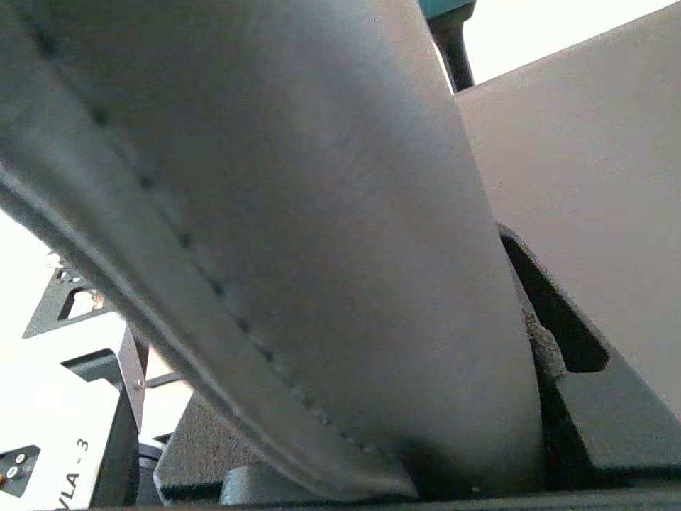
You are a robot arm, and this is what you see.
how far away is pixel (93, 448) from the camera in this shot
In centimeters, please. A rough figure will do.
Its depth is about 37 cm.
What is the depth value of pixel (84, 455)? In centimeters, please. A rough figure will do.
It's roughly 36 cm from the lens.
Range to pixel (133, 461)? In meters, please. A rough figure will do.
Roughly 0.40 m.
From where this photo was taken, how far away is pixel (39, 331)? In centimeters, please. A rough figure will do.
Looks like 47 cm.
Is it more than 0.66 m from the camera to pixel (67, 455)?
no
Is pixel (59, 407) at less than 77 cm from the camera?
yes
